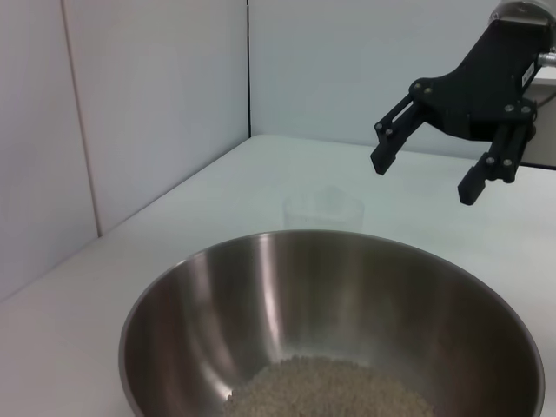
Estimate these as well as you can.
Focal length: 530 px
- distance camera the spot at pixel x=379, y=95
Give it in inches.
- 31in.
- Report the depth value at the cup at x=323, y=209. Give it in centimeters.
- 62cm.
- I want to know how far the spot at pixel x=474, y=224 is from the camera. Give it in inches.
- 23in.
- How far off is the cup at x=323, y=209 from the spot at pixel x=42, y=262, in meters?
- 0.31m.
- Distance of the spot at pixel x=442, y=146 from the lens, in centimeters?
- 79cm.
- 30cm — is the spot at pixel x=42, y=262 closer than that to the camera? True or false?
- False.
